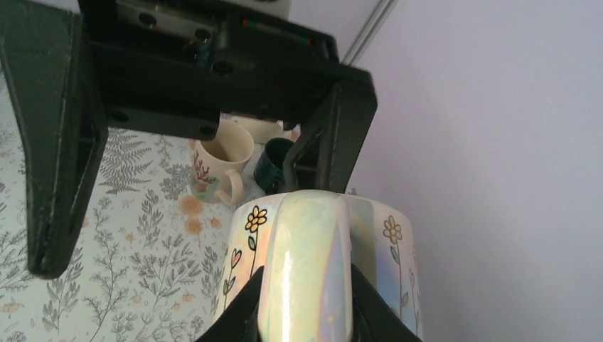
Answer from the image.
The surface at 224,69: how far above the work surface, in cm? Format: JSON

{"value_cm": 42.9}

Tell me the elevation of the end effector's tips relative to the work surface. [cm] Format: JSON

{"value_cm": 41.9}

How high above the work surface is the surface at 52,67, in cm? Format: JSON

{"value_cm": 43.0}

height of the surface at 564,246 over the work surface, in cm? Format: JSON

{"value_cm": 33.1}

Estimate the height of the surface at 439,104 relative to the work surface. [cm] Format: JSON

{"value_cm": 28.8}

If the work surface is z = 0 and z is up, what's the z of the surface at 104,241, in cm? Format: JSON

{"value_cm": 0.0}

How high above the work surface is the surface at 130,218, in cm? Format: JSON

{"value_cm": 0.0}

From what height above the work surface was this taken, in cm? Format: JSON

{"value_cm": 50.4}

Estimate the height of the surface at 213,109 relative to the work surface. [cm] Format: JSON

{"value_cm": 39.6}

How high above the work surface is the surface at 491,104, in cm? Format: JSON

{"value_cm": 35.8}

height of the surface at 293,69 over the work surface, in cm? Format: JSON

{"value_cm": 44.1}

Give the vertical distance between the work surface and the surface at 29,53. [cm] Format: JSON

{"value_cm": 43.1}

